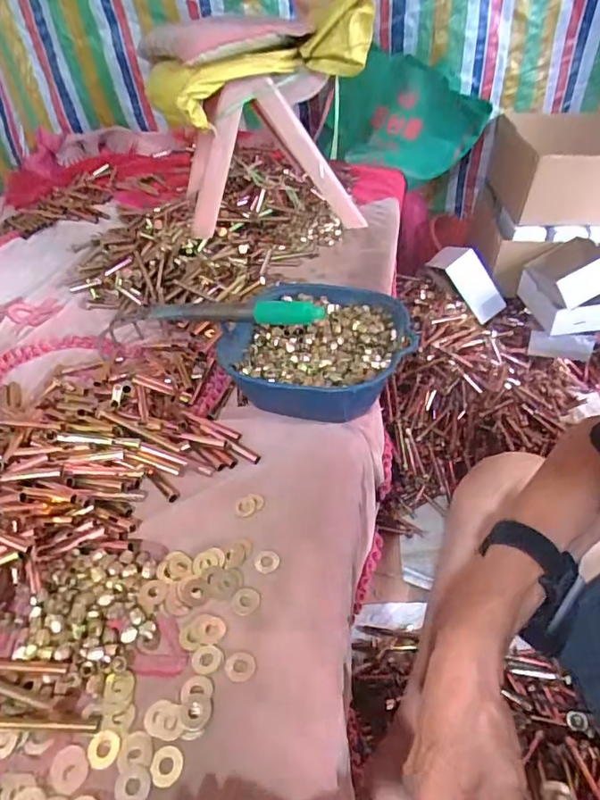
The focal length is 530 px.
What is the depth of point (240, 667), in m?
0.425
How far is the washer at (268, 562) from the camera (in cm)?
50.2
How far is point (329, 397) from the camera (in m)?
0.648
